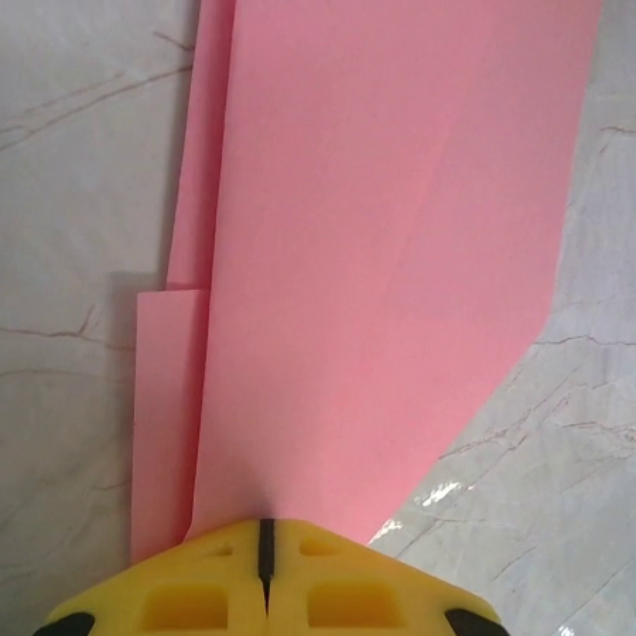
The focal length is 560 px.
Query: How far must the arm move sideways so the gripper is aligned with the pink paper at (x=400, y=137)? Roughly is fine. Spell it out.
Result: Two centimetres right
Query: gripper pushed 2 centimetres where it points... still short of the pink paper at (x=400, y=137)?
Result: Yes
